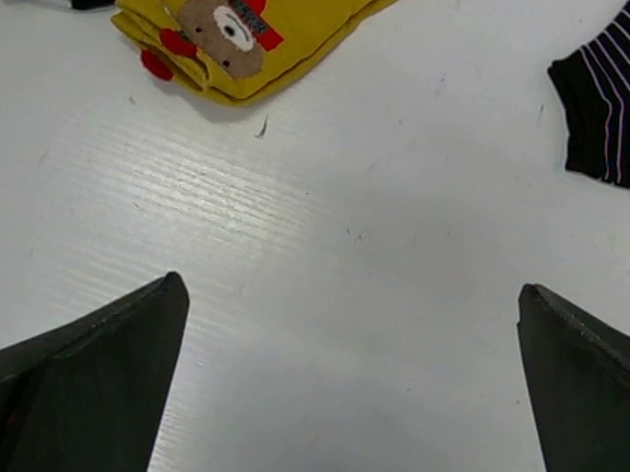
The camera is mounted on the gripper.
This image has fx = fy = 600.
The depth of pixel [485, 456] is 32.6 cm.
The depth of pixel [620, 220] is 34.6 cm.
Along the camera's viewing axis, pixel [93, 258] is 31.4 cm out.
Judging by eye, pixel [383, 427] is 32.2 cm from the camera.
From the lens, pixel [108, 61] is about 32.3 cm away.
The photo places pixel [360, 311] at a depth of 32.6 cm.
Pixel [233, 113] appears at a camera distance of 32.8 cm.
